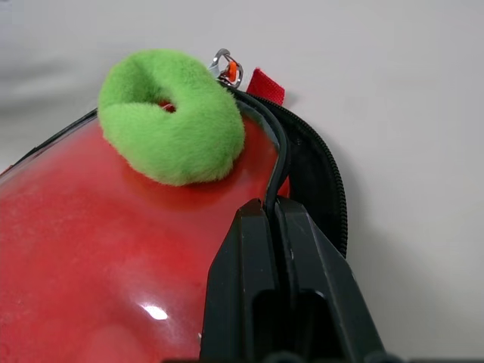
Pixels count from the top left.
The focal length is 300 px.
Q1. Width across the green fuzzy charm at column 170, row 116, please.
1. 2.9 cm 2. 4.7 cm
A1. 2.

